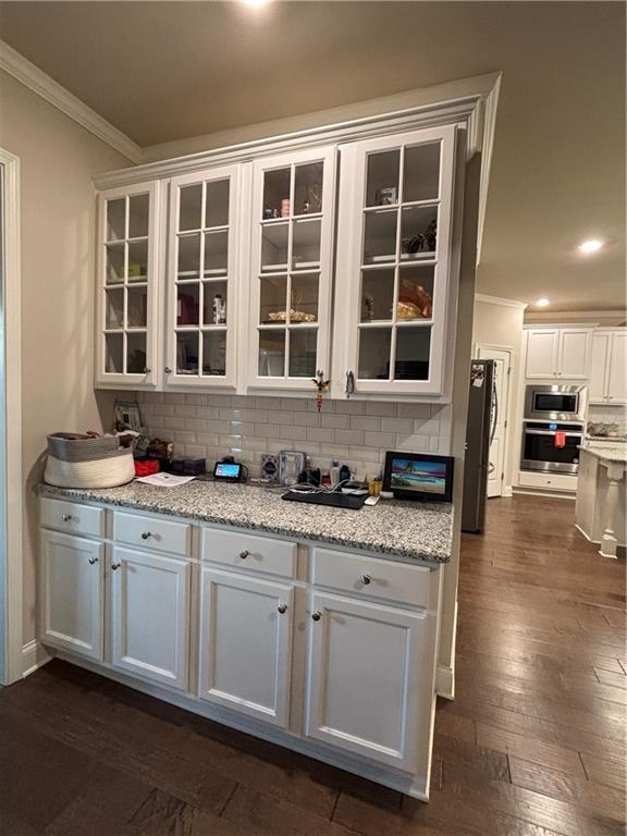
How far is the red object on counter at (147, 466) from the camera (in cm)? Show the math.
Edge pixels: (134, 467), (160, 467)
Actual size: about 14.2 cm
Size in the image = 160 - 134 = 26 px
Focal length: about 400 px
Depth = focal length * actual size / size in the image = 400 * 14.2 / 26 = 218.5 cm
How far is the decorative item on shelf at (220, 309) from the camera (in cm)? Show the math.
Edge pixels: (219, 294), (219, 325)
Actual size: about 15.3 cm
Size in the image = 325 - 294 = 31 px
Depth = focal length * actual size / size in the image = 400 * 15.3 / 31 = 197.4 cm
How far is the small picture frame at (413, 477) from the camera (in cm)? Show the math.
Edge pixels: (383, 476), (453, 476)
Actual size: about 32.7 cm
Size in the image = 453 - 383 = 70 px
Depth = focal length * actual size / size in the image = 400 * 32.7 / 70 = 186.9 cm
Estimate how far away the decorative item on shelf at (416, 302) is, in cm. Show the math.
Edge pixels: (407, 279), (407, 320)
Actual size: about 17.4 cm
Size in the image = 320 - 279 = 41 px
Depth = focal length * actual size / size in the image = 400 * 17.4 / 41 = 169.8 cm
